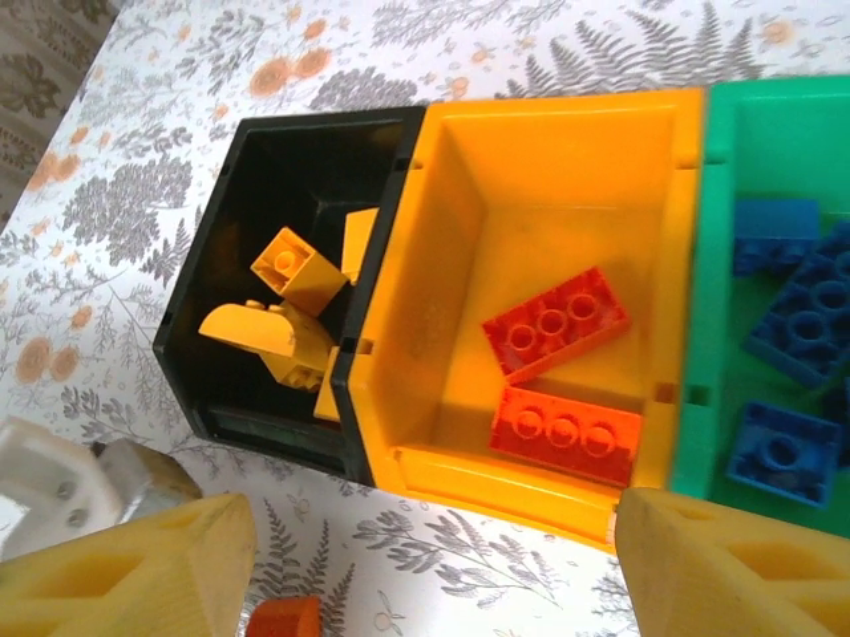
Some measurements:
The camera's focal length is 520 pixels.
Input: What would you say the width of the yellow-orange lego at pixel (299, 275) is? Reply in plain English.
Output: The yellow-orange lego at pixel (299, 275) has a width of 3.1 cm.
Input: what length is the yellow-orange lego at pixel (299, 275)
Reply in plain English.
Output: The actual length of the yellow-orange lego at pixel (299, 275) is close to 4.8 cm.
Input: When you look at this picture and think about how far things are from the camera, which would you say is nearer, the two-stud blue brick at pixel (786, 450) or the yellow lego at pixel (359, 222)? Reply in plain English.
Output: Between the yellow lego at pixel (359, 222) and the two-stud blue brick at pixel (786, 450), the nearer to the camera turns out to be the two-stud blue brick.
